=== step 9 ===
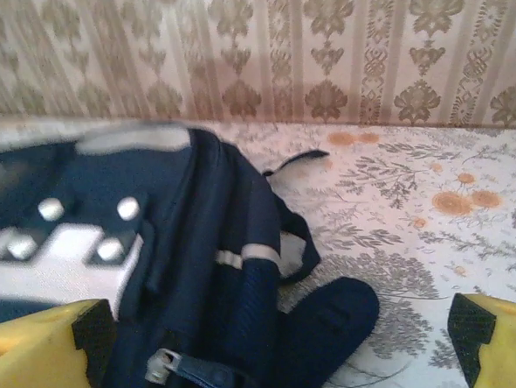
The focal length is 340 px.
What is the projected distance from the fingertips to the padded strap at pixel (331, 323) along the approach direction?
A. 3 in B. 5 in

B

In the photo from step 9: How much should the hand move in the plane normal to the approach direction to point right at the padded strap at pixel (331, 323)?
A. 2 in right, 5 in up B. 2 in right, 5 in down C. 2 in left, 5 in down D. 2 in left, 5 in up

B

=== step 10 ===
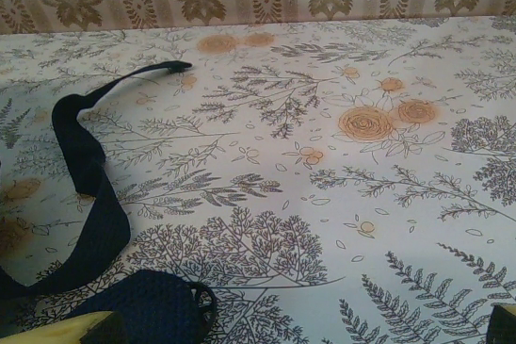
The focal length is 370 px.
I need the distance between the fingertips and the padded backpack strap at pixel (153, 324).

3 in

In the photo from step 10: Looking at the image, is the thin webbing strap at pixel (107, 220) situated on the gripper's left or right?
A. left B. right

A

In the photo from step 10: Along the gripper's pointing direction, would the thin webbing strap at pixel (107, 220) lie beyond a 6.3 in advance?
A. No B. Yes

A

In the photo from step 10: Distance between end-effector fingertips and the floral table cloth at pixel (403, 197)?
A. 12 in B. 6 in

B

